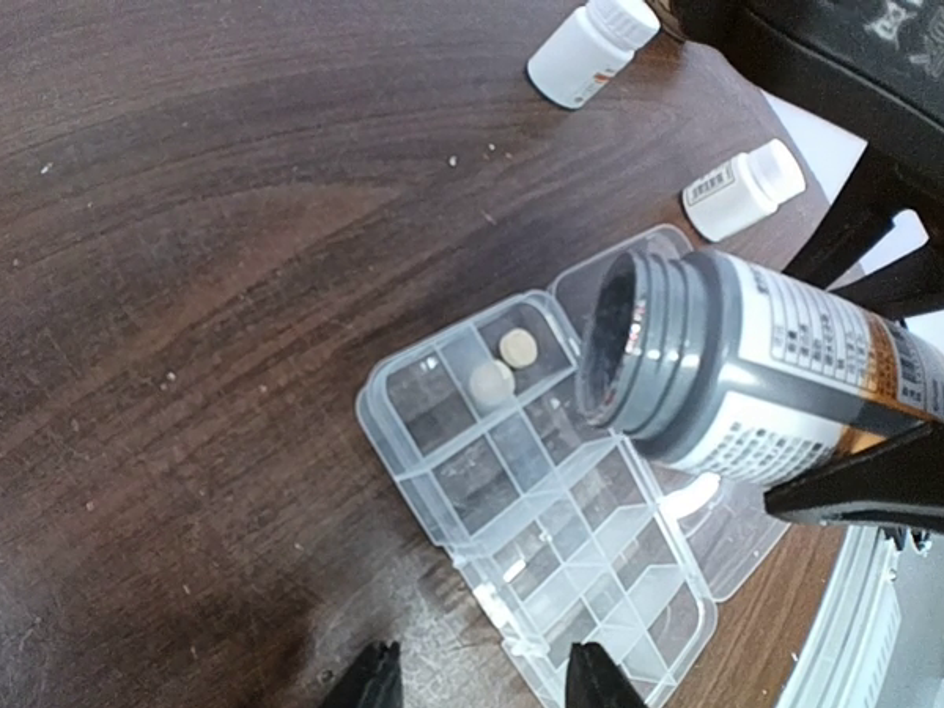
For a person standing where the camera is and facing the same way, which hand, right or left, is farther from the cap at x=774, y=169?
(A) right
(B) left
(B) left
With pixel columns counted from the left edge, is the cap at x=774, y=169's column minus the centre column positive or negative?
(A) negative
(B) positive
(B) positive
Which is safer from a crop that removes the bottom part of the photo, the bottle at x=737, y=370 or the cap at x=774, y=169?
(A) the cap
(B) the bottle
(A) the cap
Swinging the camera right or left: which one points it more at the bottle at x=737, y=370?
(A) right
(B) left
(A) right
If you stood behind the camera looking the way it points, which hand would be on the side of the bottle at x=737, y=370: right or left?
(A) right
(B) left
(A) right
